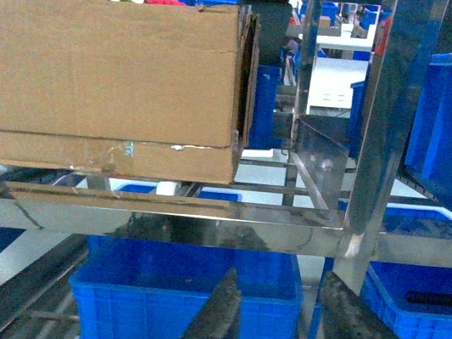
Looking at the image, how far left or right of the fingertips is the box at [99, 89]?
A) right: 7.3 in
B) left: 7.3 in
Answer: B
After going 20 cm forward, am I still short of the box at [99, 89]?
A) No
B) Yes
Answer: B
